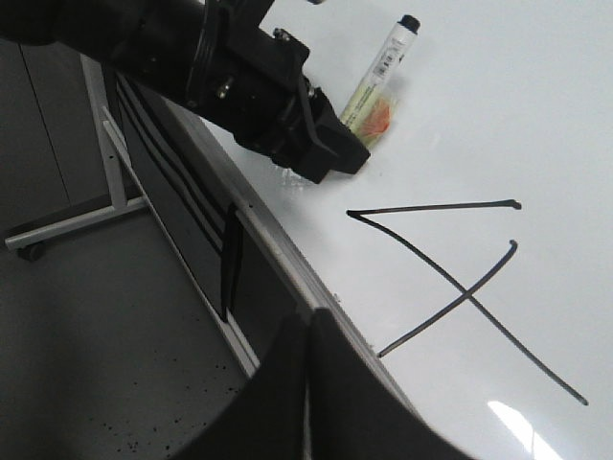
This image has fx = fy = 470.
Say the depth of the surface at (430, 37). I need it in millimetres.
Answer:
Depth: 366 millimetres.
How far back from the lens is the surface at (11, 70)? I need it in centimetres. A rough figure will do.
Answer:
The depth is 92 centimetres.
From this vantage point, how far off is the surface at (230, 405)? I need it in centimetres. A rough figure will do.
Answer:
7 centimetres.
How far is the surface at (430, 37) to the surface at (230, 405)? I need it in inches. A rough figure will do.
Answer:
About 14 inches, straight-line.
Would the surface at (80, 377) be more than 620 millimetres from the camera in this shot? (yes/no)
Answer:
yes
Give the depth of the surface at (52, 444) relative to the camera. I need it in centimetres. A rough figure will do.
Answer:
Roughly 104 centimetres from the viewpoint.
